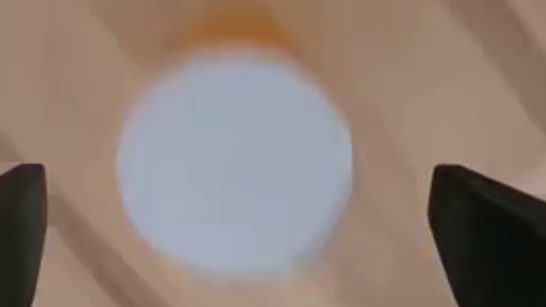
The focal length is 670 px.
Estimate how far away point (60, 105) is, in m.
0.199
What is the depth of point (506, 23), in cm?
18.4
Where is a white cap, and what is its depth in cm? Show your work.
Position in the image: (236, 144)
Opposite edges: (235, 50), (235, 275)
Size in the image = 275 − 50 = 225 px
Actual size ≈ 4.6 cm
Depth = focal length × actual size ÷ size in the image = 670 × 4.6 ÷ 225 = 13.7 cm
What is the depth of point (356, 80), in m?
0.191
